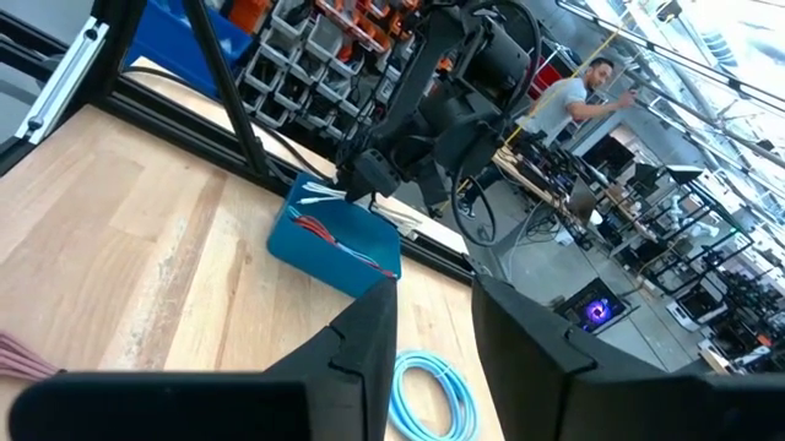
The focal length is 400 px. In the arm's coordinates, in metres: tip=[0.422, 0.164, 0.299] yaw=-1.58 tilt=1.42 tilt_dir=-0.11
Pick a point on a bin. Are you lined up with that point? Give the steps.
Bin: at (334, 250)
Going straight down, the gripper lands: below the image
Offset right in the image: about 0.052 m
Offset up in the image: about 0.339 m
Image right, in the arm's axes = (cos(yaw), sin(yaw)) = (cos(-1.58), sin(-1.58)) = (-0.009, -1.000)
Image up, in the arm's axes = (-sin(yaw), cos(yaw)) = (1.000, -0.009)
Move = offset right * image right + offset up * image up = 0.052 * (-0.009, -1.000) + 0.339 * (1.000, -0.009) = (0.339, -0.055) m
New position = tip + move = (0.422, 0.164) + (0.339, -0.055) = (0.761, 0.109) m
Distance to move = sqrt(0.339^2 + (-0.055)^2) = 0.343 m
Lined up (within 0.02 m)? 0.343 >= 0.02, so no
